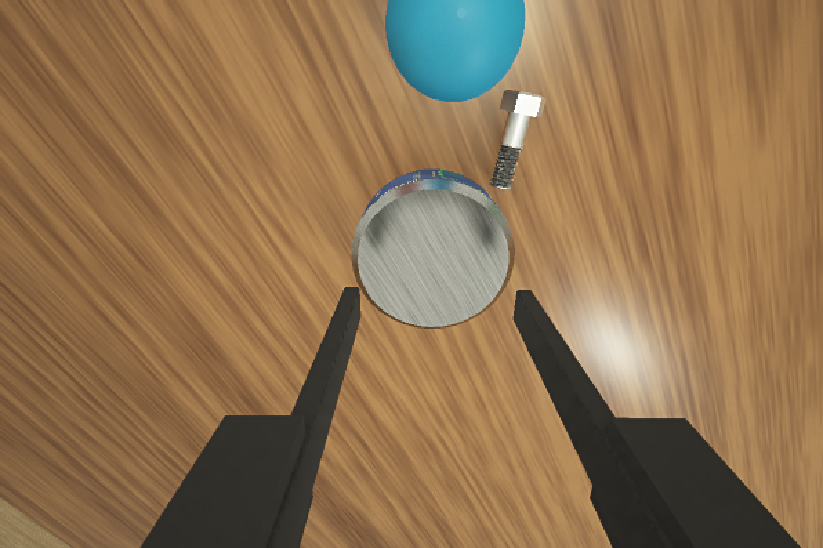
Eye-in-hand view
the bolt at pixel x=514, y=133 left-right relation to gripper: Right
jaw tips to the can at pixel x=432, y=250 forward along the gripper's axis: 3.7 centimeters
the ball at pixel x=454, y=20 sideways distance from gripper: 0.5 centimeters right
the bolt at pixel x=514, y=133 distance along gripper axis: 5.4 centimeters
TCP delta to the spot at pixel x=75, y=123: 18.8 centimeters left; 6.9 centimeters up; 7.1 centimeters forward
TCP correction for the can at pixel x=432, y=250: 0.1 centimeters left; 0.9 centimeters up
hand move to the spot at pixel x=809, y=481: 32.2 centimeters right; 21.6 centimeters down; 8.0 centimeters forward
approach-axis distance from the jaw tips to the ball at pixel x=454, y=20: 1.1 centimeters
